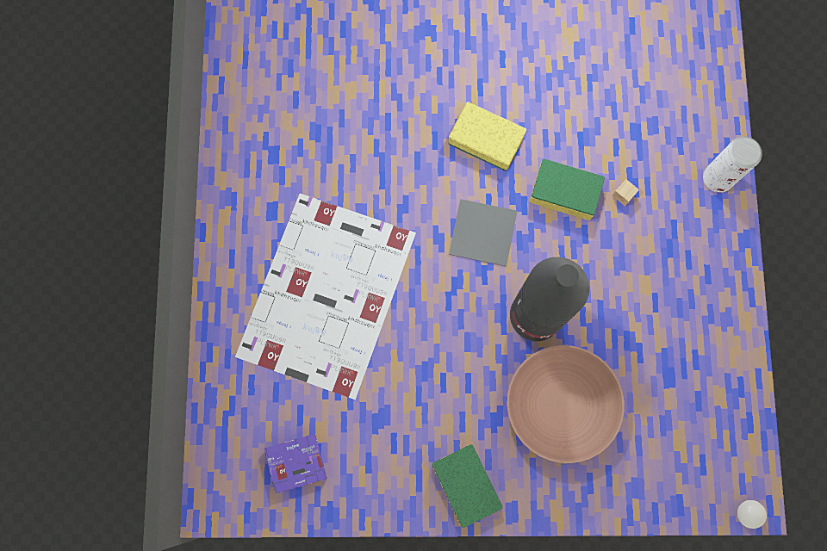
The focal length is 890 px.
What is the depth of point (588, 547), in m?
2.278
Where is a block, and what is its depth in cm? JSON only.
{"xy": [625, 192], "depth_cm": 149.4}
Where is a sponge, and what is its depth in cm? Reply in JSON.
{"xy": [467, 485], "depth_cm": 139.2}
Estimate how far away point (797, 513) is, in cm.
229.4
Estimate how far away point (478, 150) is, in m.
1.504
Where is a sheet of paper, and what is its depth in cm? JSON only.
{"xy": [326, 296], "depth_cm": 148.6}
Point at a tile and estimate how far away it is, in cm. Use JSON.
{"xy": [482, 232], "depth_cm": 150.6}
